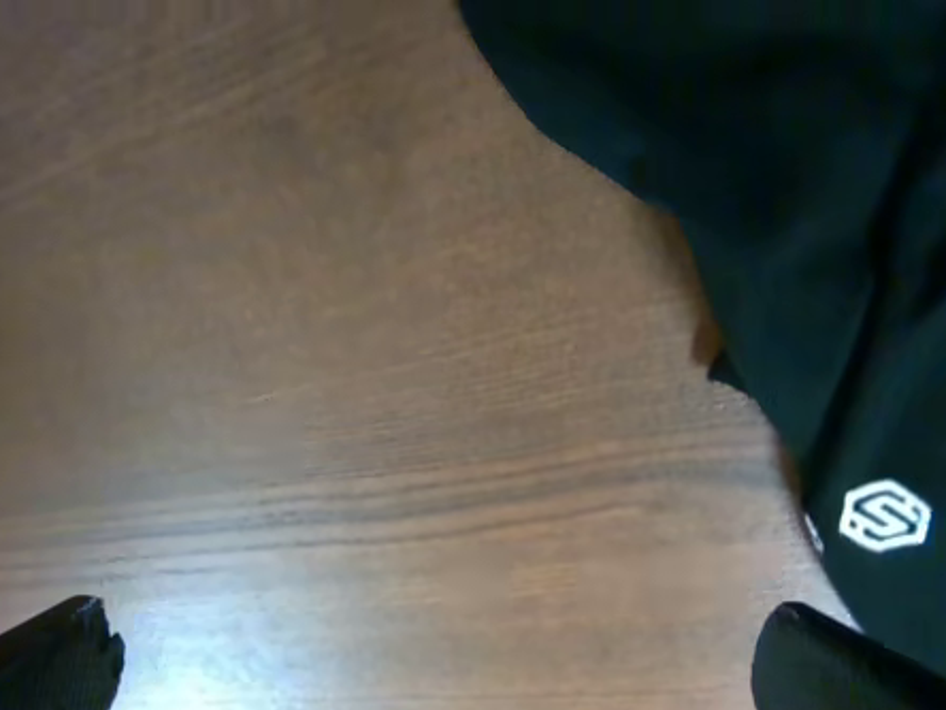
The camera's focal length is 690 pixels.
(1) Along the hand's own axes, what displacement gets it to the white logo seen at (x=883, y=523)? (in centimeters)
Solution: Right: 13.1 cm, then down: 5.0 cm, then forward: 9.5 cm
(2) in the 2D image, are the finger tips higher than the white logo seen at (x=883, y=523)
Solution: No
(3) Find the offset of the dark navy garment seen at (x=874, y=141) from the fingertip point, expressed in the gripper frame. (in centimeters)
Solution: Right: 11.5 cm, then up: 5.4 cm, then forward: 12.0 cm
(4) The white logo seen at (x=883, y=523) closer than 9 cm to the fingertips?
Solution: No
